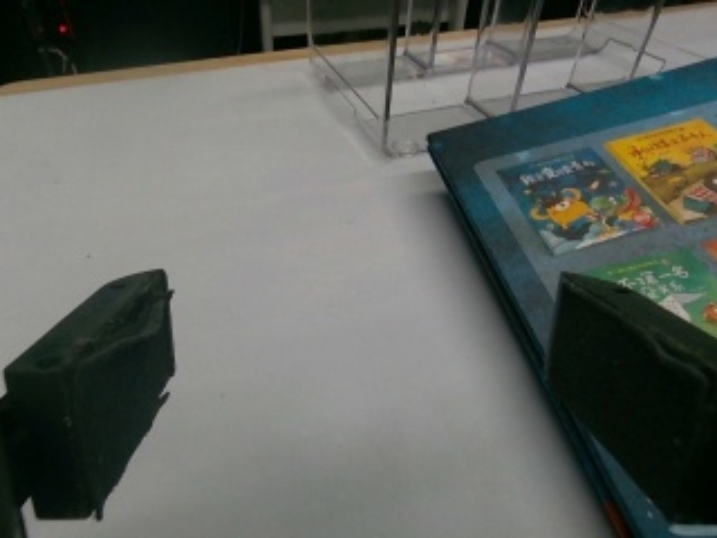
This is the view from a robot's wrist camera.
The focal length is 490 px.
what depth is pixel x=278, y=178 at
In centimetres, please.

26 cm

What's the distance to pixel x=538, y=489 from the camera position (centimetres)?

14 cm

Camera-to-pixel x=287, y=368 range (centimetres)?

17 cm

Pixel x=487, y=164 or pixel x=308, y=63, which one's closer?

pixel x=487, y=164

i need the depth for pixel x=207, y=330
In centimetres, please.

18 cm

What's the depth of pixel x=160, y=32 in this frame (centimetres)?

155 cm

